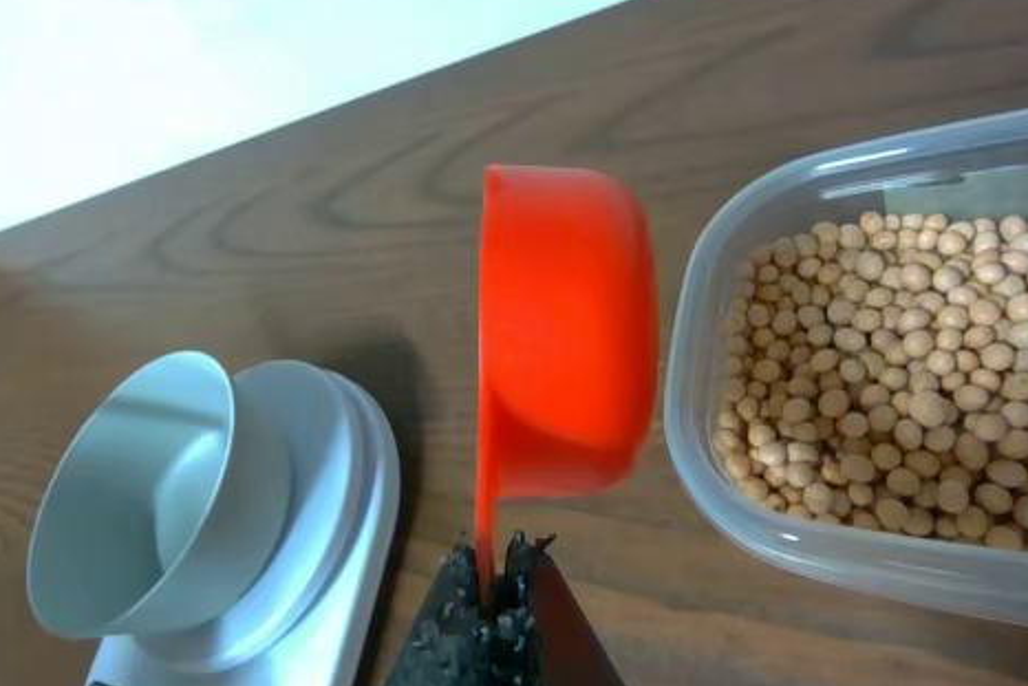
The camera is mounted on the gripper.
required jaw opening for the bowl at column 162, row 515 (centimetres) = 11.2
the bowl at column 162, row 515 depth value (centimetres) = 33.4
